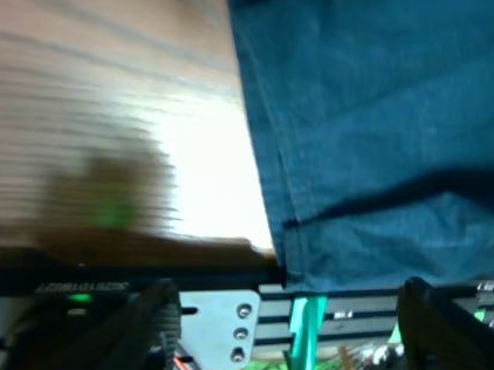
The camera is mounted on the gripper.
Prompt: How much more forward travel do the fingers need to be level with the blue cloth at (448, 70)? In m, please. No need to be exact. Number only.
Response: 0.15

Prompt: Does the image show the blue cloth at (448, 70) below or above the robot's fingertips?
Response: above

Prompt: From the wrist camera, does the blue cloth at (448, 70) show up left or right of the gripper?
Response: right

